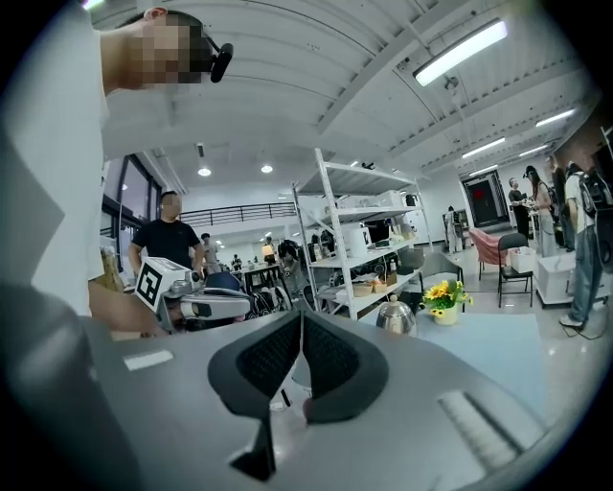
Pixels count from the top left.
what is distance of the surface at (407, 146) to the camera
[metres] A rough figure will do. 2.29
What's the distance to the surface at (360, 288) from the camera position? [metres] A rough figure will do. 1.26
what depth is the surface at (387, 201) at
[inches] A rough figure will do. 63
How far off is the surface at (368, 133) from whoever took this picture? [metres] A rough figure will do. 2.07
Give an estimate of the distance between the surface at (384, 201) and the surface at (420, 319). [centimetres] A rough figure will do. 147
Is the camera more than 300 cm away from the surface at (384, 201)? No
